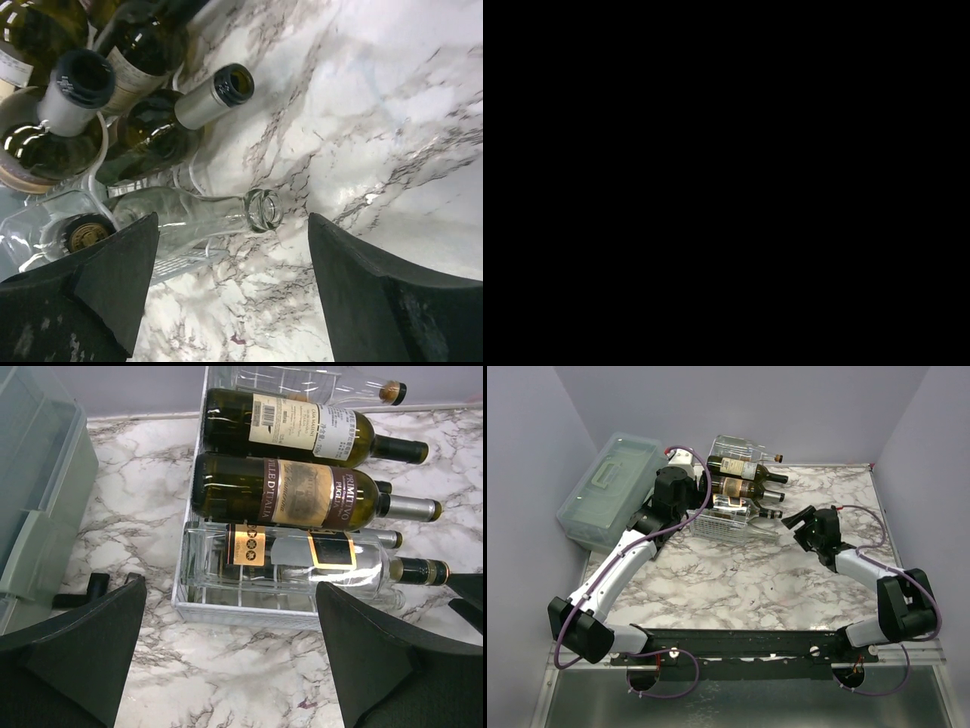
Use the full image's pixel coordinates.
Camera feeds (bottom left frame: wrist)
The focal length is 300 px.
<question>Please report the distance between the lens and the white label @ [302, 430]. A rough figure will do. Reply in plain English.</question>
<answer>Maybe 0.34 m.</answer>
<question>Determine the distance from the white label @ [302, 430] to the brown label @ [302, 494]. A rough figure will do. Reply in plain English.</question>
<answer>Approximately 0.09 m.</answer>
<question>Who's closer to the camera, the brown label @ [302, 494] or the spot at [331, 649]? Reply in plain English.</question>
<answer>That's the spot at [331, 649].</answer>
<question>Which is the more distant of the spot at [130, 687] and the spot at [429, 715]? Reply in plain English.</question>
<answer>It's the spot at [130, 687].</answer>
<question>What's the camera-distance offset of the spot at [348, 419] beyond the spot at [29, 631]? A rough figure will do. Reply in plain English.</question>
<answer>0.26 m, approximately.</answer>
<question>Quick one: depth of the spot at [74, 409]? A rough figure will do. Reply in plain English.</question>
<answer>Depth: 0.37 m.</answer>
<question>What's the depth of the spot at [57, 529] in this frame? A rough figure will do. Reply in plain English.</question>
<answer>0.35 m, roughly.</answer>
